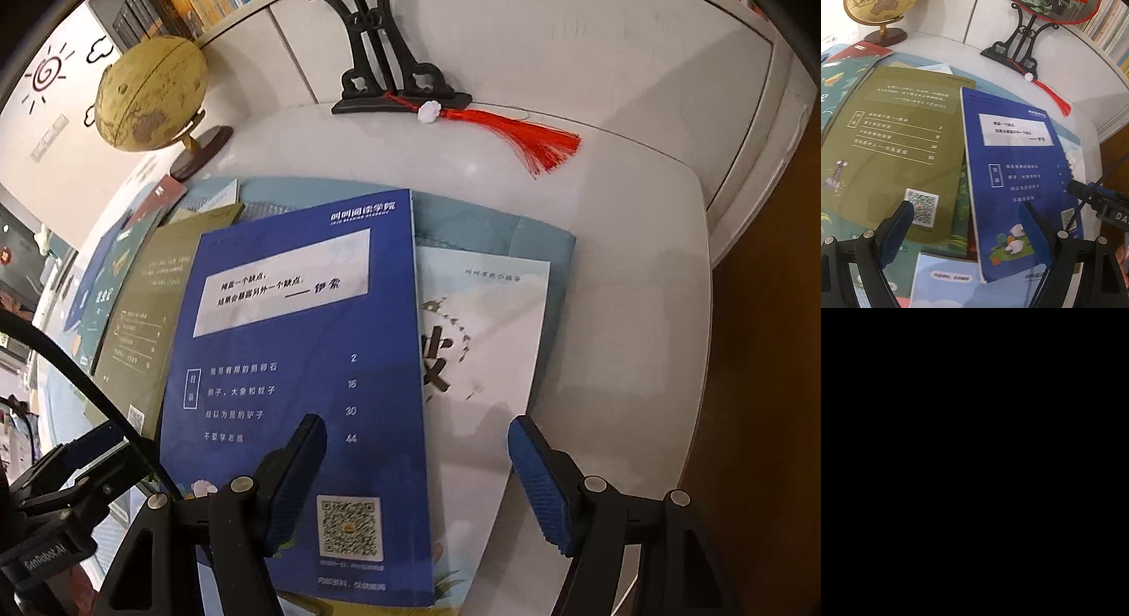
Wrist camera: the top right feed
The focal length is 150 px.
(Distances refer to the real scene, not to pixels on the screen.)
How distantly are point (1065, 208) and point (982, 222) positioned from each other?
12.2 cm

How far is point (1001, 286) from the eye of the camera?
10.9 cm

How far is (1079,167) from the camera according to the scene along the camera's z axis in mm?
219

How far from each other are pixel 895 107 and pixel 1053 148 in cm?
22.3

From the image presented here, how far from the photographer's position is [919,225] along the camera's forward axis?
0.112 m

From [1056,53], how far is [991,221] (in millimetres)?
371

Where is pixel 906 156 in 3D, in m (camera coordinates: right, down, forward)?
(-0.064, 0.002, 0.135)

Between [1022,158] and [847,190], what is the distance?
196mm

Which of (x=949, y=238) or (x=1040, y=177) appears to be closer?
(x=949, y=238)

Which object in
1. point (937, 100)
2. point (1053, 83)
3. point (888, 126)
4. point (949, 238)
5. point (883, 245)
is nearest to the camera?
point (883, 245)

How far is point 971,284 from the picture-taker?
10.4 cm

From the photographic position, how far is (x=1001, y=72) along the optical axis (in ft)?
0.991

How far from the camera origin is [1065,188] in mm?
187

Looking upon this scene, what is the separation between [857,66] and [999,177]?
29.6cm

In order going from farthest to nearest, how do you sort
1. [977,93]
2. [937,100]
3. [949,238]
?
[977,93] > [937,100] > [949,238]

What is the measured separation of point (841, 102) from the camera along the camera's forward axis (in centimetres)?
14.4

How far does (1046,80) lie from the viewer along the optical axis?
0.333 m

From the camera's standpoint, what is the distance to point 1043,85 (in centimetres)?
32.4

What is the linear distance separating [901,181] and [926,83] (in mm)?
133

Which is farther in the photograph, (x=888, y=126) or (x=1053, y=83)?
(x=1053, y=83)

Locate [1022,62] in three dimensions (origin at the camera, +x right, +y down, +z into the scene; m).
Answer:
(0.116, -0.219, 0.312)

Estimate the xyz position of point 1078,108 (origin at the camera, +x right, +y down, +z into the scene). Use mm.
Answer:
(291, -131, 350)

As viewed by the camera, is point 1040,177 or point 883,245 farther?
point 1040,177
